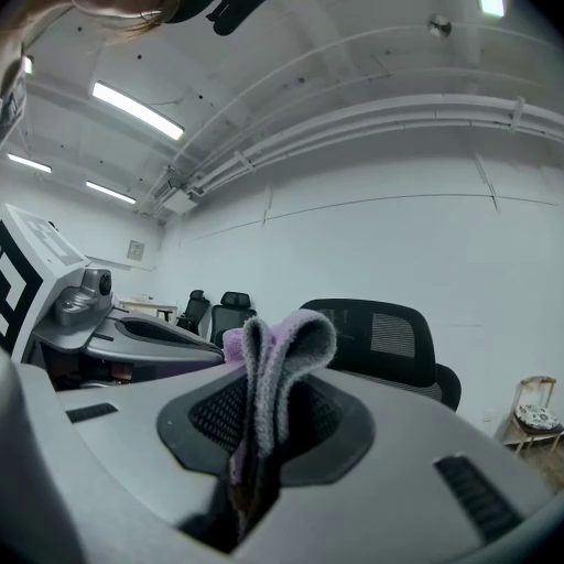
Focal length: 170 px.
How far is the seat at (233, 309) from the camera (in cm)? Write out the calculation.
True size ≈ 58.1 cm
Edge pixels: (211, 332), (248, 296)
Apparent size = √((248 − 211)² + (332 − 296)²) = 52 px
Distance = focal length × true size ÷ apparent size = 170 × 58.1 ÷ 52 = 189.9 cm
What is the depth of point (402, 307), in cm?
30.6
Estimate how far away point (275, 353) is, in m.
0.07
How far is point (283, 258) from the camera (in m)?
1.76
